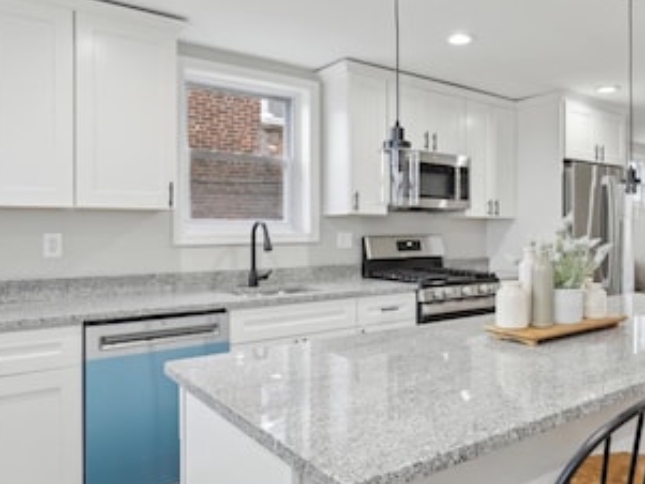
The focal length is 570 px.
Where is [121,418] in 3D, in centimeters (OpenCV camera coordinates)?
(-84, 75, 261)

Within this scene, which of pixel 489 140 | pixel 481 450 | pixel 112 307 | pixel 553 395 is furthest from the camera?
pixel 489 140

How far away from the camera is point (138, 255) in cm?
331

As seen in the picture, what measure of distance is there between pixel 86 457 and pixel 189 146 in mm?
1756

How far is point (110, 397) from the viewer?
8.49ft

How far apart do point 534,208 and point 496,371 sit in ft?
10.5

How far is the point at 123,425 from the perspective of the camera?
103 inches

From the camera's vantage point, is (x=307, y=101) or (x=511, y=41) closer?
(x=511, y=41)

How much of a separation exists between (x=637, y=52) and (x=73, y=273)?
136 inches

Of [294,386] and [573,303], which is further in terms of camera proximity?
[573,303]

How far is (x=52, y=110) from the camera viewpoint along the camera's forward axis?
2.78 m

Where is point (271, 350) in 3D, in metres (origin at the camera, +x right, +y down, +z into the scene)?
(-0.14, 0.33, 1.80)

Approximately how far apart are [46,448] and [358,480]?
6.64 ft

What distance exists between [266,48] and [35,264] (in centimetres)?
171

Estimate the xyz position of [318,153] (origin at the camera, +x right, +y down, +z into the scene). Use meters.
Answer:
(0.00, -0.60, 3.85)

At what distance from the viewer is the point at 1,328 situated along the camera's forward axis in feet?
7.83

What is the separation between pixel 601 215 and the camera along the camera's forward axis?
4372mm

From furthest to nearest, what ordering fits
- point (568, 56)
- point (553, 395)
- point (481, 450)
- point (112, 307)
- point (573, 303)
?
1. point (568, 56)
2. point (112, 307)
3. point (573, 303)
4. point (553, 395)
5. point (481, 450)

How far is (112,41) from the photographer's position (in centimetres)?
291

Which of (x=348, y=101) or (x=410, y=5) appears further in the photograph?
(x=348, y=101)

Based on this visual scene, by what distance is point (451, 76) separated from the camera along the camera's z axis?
3911 mm

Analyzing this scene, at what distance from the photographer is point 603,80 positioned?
12.7ft

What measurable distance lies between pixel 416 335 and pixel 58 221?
2022 mm
